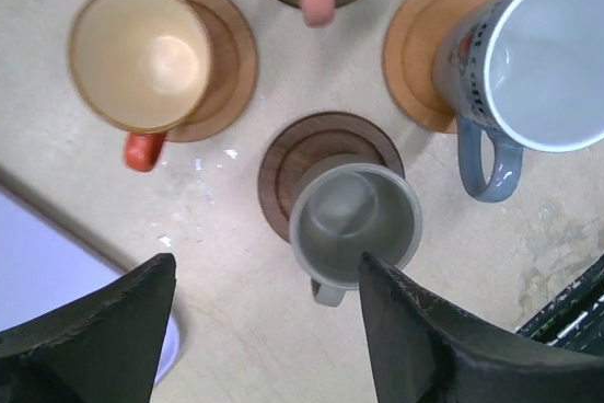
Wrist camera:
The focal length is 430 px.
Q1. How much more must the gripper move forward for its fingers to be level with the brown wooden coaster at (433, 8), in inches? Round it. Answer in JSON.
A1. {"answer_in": 6}

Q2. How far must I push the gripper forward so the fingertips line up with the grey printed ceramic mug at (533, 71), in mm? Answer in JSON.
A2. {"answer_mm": 107}

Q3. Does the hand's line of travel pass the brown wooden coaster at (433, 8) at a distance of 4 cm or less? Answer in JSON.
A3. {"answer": false}

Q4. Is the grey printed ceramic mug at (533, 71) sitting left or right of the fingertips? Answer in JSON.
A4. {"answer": "right"}

